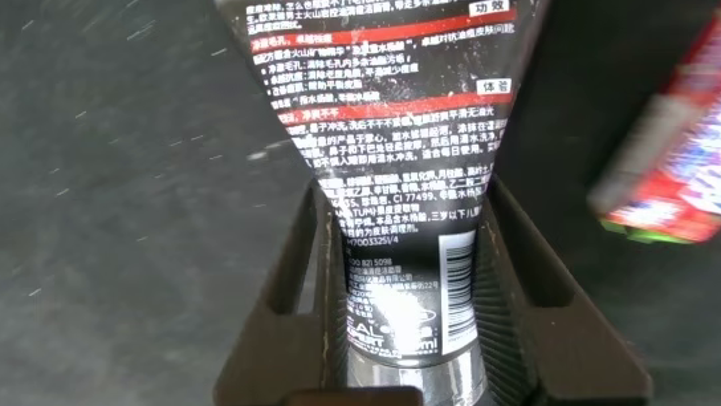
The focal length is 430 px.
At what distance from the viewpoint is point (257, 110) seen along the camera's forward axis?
0.129 metres

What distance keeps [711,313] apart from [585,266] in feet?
0.220

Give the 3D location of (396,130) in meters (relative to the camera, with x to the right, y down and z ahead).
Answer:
(0.008, -0.015, 0.089)

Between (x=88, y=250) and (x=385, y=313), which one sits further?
(x=88, y=250)

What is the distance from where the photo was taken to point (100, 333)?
195 millimetres

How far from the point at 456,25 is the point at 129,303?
0.566 ft

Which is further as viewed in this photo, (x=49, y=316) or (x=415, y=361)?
(x=49, y=316)

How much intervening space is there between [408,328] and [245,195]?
7.3 cm

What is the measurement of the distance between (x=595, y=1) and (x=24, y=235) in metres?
0.205

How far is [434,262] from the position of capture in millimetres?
101

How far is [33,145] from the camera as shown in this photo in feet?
0.452

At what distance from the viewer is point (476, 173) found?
0.092 m

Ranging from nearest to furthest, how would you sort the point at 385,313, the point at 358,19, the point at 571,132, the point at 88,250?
the point at 358,19
the point at 385,313
the point at 571,132
the point at 88,250

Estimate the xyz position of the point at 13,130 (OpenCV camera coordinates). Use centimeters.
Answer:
(-11.0, -2.3, 13.5)

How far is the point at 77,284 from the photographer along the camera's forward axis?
177 mm

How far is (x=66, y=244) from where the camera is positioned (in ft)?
0.536

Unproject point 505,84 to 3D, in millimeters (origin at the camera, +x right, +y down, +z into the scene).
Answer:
(29, -24, 84)

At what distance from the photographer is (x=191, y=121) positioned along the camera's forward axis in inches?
5.18

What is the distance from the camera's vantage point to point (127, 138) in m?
0.136

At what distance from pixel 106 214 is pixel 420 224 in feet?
0.392

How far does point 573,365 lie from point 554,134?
0.273ft

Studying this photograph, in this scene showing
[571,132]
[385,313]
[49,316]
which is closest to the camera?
[385,313]
